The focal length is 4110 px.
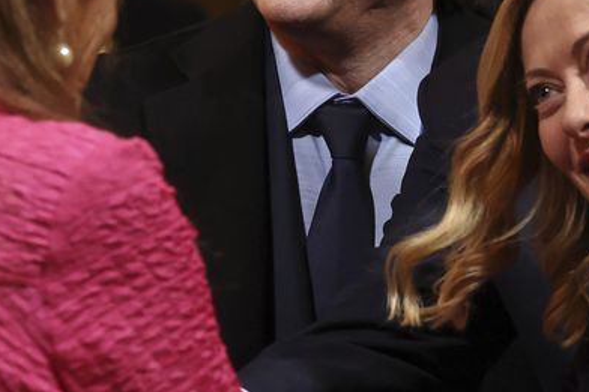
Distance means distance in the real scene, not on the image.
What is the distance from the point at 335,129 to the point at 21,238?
7.11 feet

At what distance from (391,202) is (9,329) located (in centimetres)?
203

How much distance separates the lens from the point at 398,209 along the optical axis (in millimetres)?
4872

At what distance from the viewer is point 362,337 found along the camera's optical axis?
4.64 meters

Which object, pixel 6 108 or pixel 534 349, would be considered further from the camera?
pixel 534 349

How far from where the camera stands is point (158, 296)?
3074 millimetres

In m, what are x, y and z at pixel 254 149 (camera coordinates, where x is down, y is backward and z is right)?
(-0.06, -5.15, -0.05)

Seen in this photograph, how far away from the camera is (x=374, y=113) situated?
5.12 m

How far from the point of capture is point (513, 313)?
184 inches

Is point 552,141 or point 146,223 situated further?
point 552,141

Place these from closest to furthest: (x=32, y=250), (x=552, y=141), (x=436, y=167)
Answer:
1. (x=32, y=250)
2. (x=552, y=141)
3. (x=436, y=167)

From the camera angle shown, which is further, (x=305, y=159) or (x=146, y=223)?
(x=305, y=159)

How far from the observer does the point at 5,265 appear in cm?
296

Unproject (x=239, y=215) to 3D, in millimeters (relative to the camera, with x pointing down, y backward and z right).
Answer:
(24, -5046, -67)

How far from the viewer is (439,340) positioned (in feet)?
15.4

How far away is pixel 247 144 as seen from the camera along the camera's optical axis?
5.15 metres

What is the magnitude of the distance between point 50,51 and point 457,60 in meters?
1.98

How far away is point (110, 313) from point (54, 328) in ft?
0.18

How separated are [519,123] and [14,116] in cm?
133

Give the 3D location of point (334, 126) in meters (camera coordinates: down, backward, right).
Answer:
(-0.09, -5.12, 0.05)

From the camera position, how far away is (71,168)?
299 centimetres

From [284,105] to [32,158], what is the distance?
226cm

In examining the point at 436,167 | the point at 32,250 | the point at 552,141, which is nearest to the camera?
the point at 32,250
